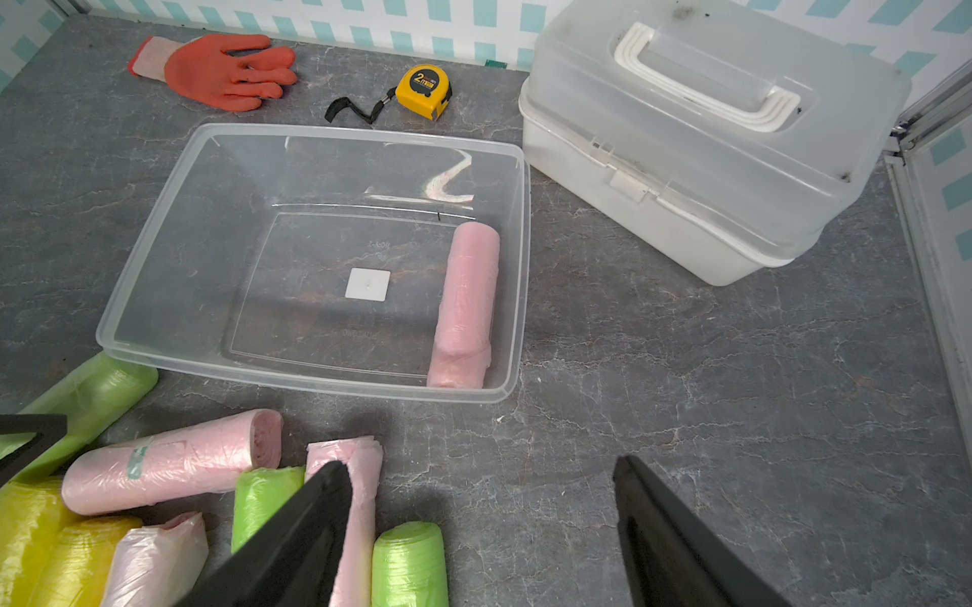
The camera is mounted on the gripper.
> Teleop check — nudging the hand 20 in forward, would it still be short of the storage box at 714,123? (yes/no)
no
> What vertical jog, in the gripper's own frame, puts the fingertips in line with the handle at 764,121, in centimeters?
up: 8.3 cm
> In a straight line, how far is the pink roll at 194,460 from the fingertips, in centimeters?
27.1 cm
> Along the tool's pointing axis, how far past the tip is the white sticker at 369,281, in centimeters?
25.0 cm
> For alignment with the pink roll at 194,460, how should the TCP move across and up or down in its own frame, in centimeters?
left: 21.2 cm, down: 12.7 cm
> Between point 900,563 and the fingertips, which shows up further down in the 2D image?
point 900,563
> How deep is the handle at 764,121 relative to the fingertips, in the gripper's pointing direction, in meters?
0.209 m
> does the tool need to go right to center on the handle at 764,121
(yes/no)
yes
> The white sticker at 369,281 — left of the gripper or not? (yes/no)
yes
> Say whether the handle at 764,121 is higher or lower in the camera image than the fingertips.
higher
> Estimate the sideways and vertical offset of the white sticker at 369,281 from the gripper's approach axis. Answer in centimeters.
left: 11.3 cm, down: 5.5 cm
